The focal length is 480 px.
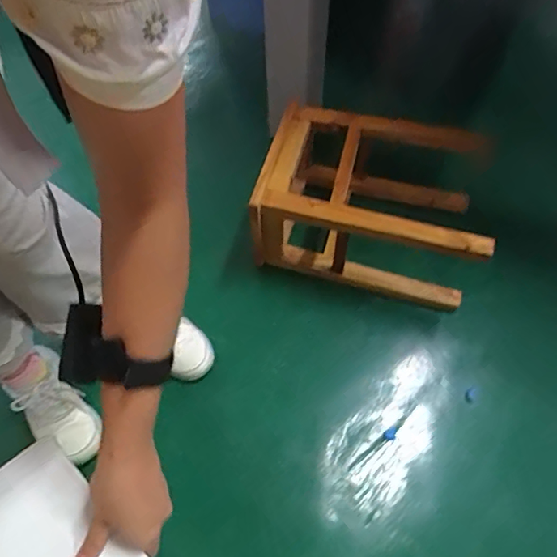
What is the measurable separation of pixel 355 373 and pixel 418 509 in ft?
0.872

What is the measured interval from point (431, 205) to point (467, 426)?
0.544 meters

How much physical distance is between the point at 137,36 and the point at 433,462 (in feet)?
2.783

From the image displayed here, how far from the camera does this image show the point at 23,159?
1.023 feet

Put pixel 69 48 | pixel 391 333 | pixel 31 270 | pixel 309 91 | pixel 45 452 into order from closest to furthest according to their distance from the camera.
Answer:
pixel 69 48, pixel 45 452, pixel 31 270, pixel 391 333, pixel 309 91

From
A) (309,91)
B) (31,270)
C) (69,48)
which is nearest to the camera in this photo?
(69,48)

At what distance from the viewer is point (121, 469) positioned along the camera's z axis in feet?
1.291

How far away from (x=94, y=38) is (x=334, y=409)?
2.608ft

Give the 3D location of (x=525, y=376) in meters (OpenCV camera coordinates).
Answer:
(0.600, 0.236, 1.139)

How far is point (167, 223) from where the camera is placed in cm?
36.1

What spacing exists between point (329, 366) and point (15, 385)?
0.560 meters

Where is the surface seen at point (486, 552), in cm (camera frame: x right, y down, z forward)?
(36.7, 48.2, 82.2)

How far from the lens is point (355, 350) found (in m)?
0.975

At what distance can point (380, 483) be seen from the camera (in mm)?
822

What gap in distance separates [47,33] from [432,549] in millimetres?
905

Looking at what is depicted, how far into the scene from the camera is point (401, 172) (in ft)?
4.131

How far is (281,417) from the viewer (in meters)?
0.944

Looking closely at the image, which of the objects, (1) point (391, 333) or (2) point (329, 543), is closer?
(2) point (329, 543)

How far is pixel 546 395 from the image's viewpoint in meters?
1.106

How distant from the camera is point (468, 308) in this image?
113.5 cm

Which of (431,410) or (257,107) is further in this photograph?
(257,107)

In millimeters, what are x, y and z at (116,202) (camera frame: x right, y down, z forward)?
(-118, -55, 356)

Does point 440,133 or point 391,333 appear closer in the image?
point 391,333
